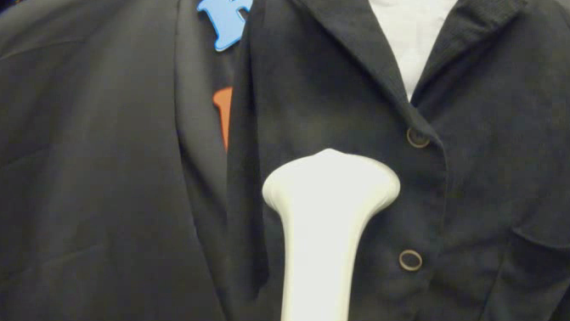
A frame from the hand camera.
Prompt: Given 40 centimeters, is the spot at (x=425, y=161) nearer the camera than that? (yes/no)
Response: Yes.

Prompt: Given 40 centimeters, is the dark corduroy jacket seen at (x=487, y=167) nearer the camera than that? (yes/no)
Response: Yes.

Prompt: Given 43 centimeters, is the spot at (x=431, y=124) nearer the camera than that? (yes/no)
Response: Yes.

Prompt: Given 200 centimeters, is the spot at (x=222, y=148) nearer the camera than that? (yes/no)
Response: Yes.

